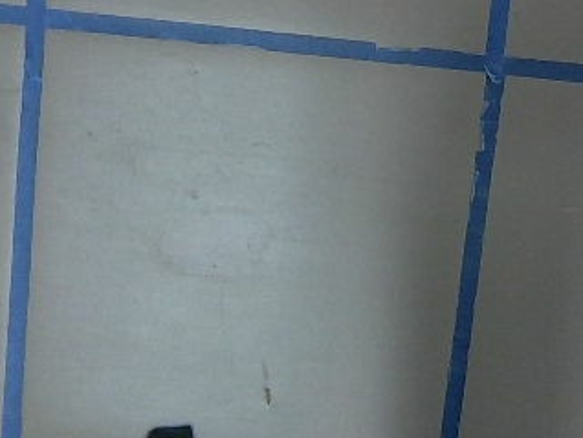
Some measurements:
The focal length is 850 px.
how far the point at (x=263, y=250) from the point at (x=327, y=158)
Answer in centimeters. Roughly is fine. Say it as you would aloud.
Six centimetres.
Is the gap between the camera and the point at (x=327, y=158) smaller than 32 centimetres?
No.
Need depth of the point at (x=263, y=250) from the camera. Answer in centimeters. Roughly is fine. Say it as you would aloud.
Forty-seven centimetres.
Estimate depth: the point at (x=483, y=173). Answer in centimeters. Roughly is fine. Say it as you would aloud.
Forty-five centimetres.
